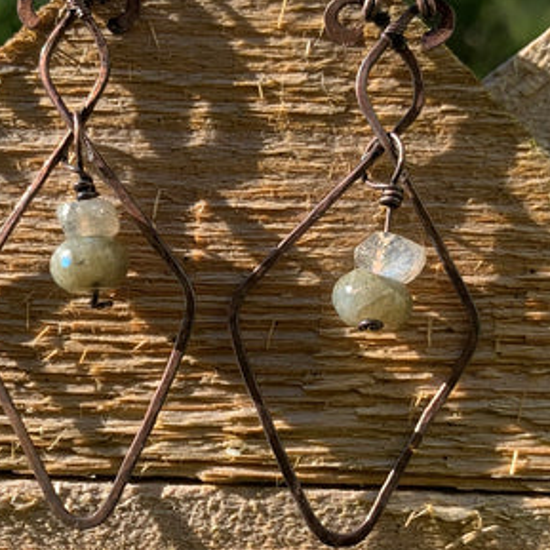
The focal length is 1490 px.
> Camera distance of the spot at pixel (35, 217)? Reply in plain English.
That's 152mm.
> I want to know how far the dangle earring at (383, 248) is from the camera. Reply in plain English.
It's about 143mm away.
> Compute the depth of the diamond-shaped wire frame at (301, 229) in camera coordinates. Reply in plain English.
About 144mm from the camera.
